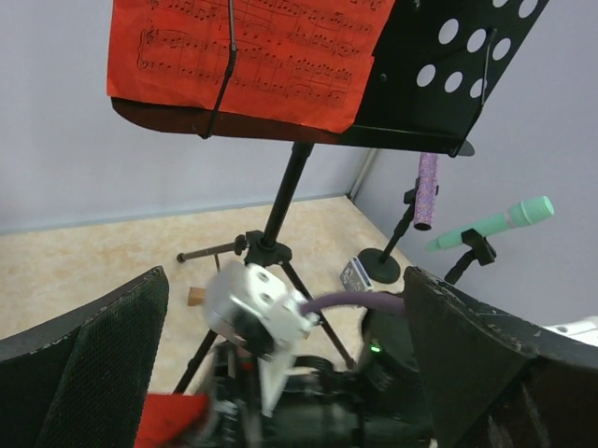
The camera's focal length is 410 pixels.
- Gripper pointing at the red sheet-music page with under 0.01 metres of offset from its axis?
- No.
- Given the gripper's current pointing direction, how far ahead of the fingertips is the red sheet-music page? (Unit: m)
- 0.23 metres.
